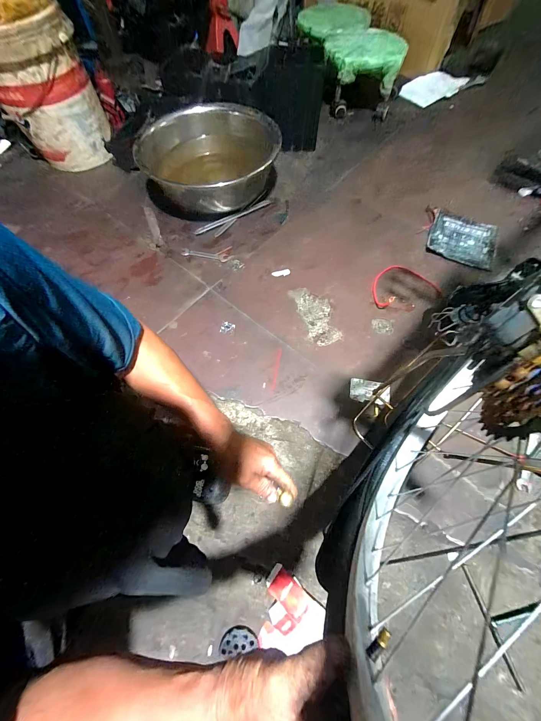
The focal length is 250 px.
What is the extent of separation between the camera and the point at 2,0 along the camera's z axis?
29.52 inches

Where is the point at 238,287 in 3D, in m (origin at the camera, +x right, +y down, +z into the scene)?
(-0.089, -0.204, 0.709)

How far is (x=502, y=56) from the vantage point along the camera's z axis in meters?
1.032

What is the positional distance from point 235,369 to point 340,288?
368 millimetres

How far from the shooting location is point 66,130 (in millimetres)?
810

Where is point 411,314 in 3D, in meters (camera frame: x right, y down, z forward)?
(0.360, -0.117, 0.651)

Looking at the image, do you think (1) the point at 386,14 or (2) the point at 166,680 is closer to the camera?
(2) the point at 166,680

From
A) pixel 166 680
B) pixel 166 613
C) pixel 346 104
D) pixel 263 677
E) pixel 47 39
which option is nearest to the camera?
pixel 263 677

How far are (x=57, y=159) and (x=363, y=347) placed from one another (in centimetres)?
122.3

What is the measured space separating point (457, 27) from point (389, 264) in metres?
1.160

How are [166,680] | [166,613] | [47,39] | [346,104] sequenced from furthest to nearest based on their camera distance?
[346,104] → [47,39] → [166,613] → [166,680]

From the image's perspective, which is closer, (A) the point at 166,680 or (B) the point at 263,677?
(B) the point at 263,677

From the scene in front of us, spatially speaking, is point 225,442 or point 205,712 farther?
point 225,442

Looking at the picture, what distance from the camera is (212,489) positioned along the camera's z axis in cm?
48.9

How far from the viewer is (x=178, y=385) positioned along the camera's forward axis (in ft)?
1.145

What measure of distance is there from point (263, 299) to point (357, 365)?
0.989 ft

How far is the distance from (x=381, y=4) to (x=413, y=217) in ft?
3.093

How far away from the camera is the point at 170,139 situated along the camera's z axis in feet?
2.889

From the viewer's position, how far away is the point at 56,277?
213 millimetres

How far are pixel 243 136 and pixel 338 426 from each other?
0.964m

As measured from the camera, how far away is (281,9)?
45.74 inches

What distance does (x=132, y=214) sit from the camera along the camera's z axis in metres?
0.863

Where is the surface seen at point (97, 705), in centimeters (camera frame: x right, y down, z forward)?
(-14.8, 29.6, 21.8)
